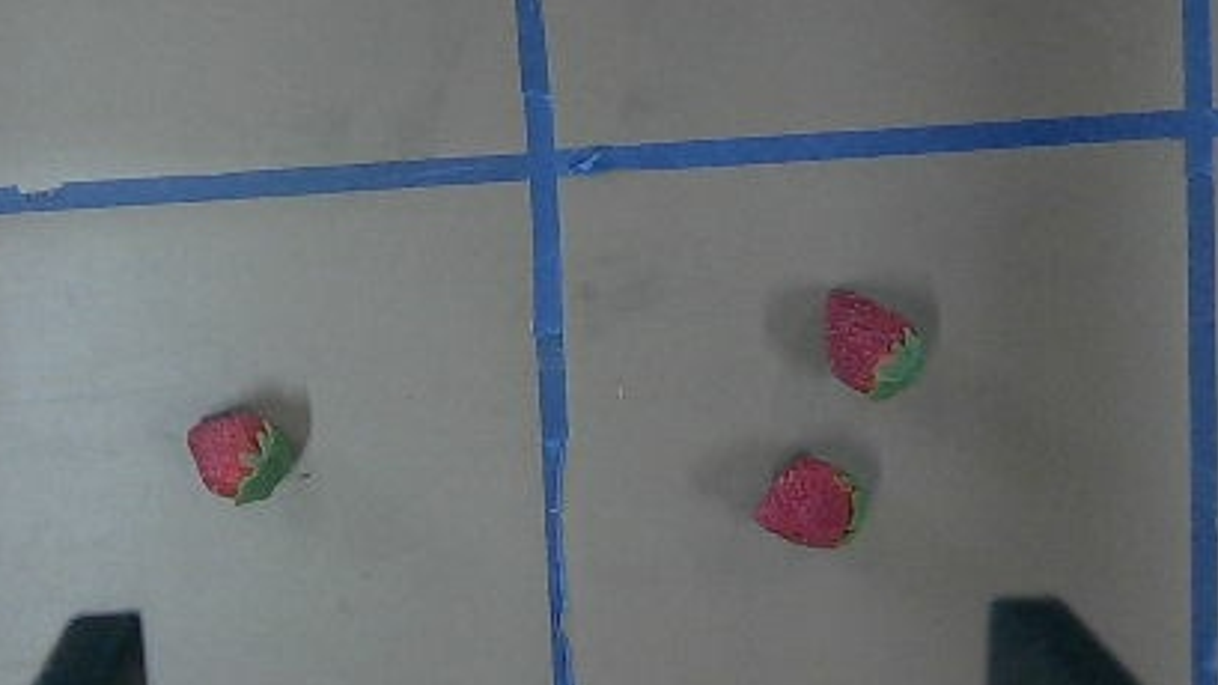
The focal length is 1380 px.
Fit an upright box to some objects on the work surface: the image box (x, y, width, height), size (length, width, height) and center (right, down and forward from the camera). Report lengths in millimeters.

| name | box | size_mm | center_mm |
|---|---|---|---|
| red strawberry | [825, 289, 101, 110] | [32, 29, 32] | [89, -1, 506] |
| red strawberry | [188, 408, 107, 95] | [33, 28, 28] | [-131, 37, 492] |

